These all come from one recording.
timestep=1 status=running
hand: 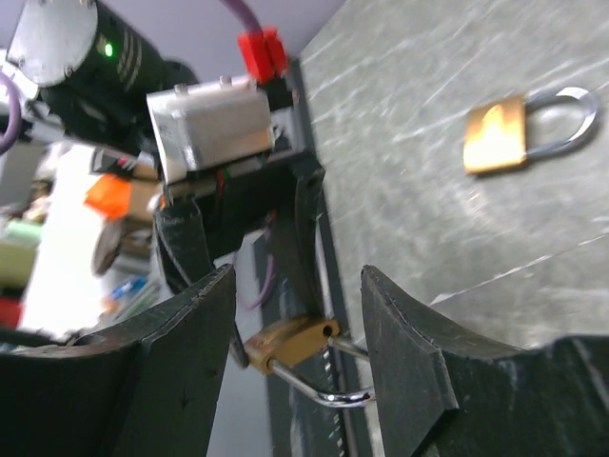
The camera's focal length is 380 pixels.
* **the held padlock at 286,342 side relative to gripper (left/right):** left
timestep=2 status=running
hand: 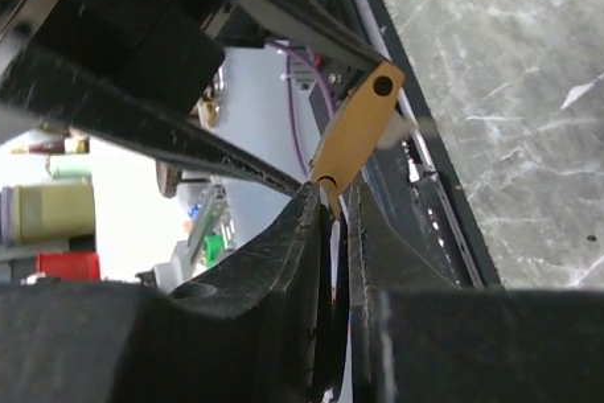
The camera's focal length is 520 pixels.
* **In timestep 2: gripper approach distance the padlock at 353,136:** 3.6 cm
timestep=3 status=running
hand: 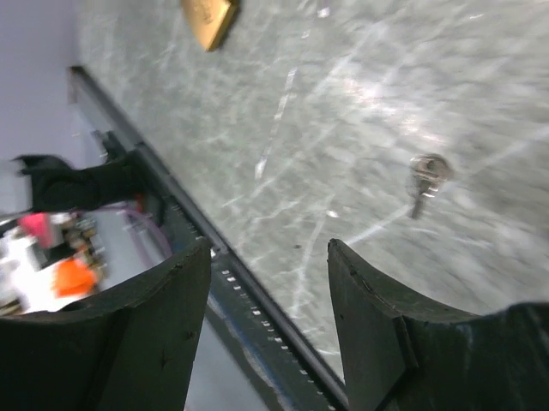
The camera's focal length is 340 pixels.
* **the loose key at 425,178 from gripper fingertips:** 11.3 cm
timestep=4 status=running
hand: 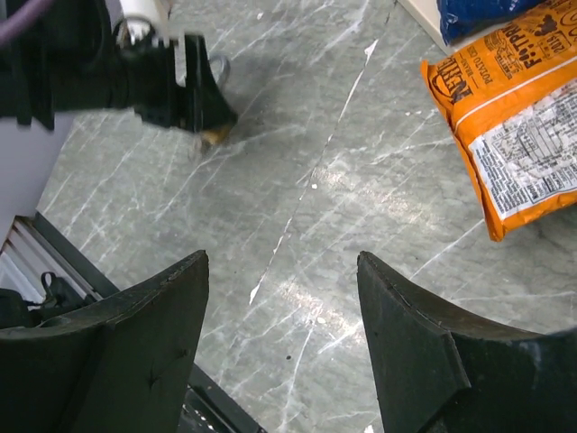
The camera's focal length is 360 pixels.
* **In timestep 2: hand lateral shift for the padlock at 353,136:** 0.4 cm right
